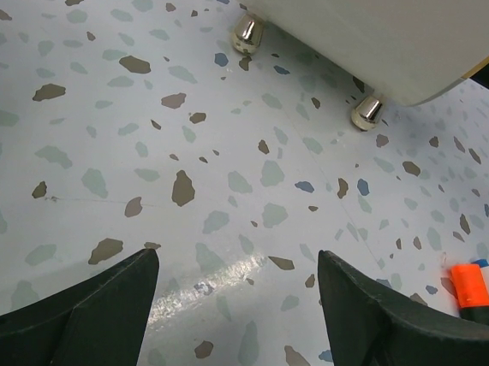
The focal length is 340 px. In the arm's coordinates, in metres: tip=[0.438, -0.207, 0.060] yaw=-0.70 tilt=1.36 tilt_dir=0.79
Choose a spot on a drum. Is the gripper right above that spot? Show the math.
Drum: pixel (387, 38)
Going straight down, the gripper lands at: (209, 286)
Error right in the image ≈ 0.079 m
Error up in the image ≈ 0.136 m
Image right, in the arm's axes = (cos(yaw), sin(yaw)) = (cos(-0.70), sin(-0.70)) = (0.765, -0.644)
Image up, in the arm's axes = (-sin(yaw), cos(yaw)) = (0.644, 0.765)
Move = error right × image right + error up × image up = 0.079 × (0.765, -0.644) + 0.136 × (0.644, 0.765) = (0.148, 0.053) m
Target = tip + move = (0.438, -0.207) + (0.148, 0.053) = (0.586, -0.154) m
Length of the move = √(0.148² + 0.053²) = 0.157 m
Lined up (within 0.02 m)? 0.157 ≥ 0.02, so no
